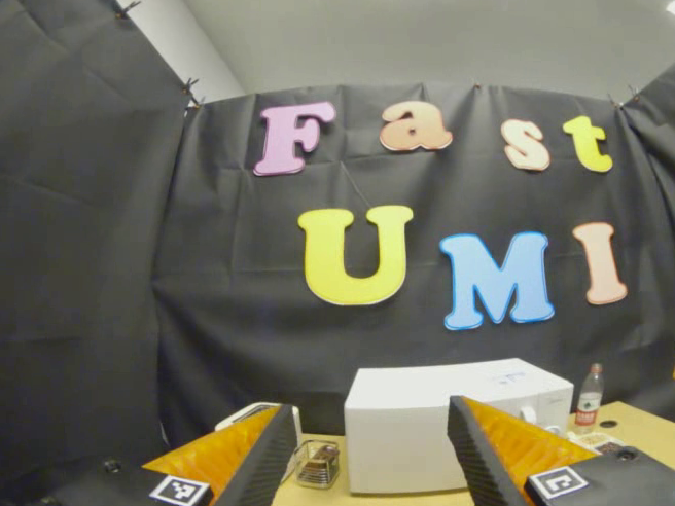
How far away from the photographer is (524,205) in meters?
0.990

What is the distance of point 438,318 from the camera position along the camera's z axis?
0.925m

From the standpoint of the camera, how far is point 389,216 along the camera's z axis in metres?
1.010

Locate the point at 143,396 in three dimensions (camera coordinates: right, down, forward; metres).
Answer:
(-0.603, 0.493, 0.792)

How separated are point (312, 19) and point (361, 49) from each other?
0.492m

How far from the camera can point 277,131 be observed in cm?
118.0

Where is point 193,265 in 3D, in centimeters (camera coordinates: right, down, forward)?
(-46.6, 4.7, 99.5)

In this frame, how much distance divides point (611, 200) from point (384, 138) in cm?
94.5

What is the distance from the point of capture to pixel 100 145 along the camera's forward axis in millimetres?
771

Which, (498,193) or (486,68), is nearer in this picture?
(498,193)

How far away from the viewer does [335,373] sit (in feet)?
2.933

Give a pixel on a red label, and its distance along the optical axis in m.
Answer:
[585,419], 0.576 m

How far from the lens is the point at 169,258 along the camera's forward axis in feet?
3.302

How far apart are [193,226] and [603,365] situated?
1.488 m

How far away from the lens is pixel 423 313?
93.4 centimetres

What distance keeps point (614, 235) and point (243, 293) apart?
1.327m

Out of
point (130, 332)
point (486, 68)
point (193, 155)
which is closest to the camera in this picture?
point (130, 332)

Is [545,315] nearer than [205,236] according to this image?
Yes
